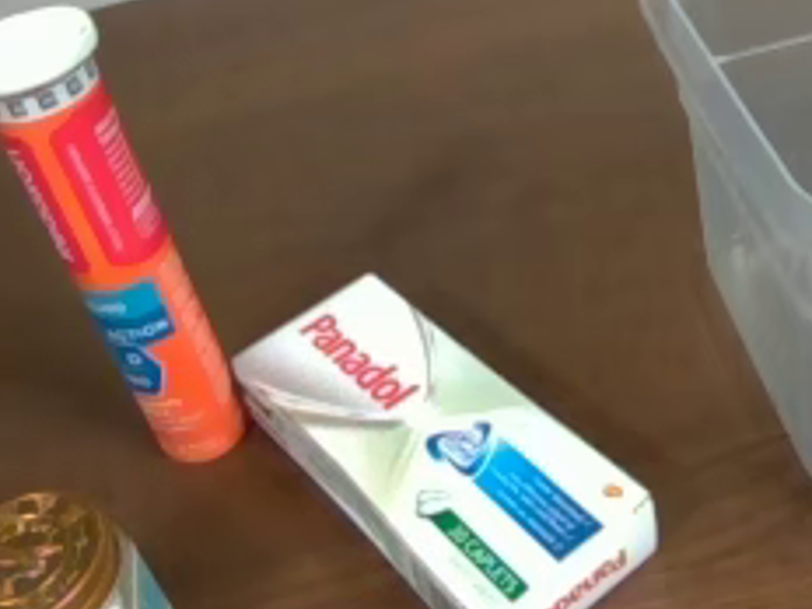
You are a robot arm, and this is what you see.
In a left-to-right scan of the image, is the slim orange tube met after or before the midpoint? before
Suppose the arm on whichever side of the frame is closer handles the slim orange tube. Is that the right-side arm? no
